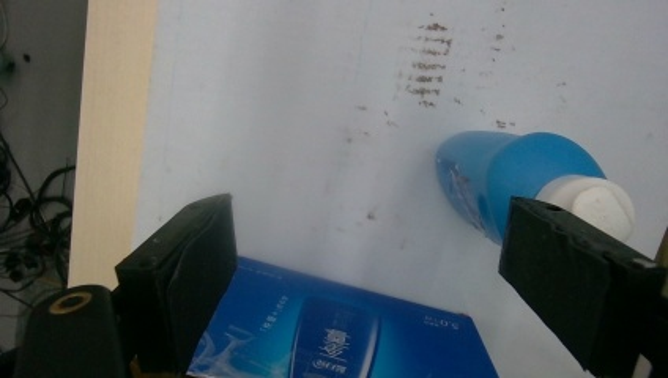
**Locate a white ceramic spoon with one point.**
not visible

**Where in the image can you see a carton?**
(339, 331)

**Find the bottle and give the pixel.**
(515, 178)

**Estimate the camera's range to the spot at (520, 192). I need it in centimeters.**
about 15.2 cm

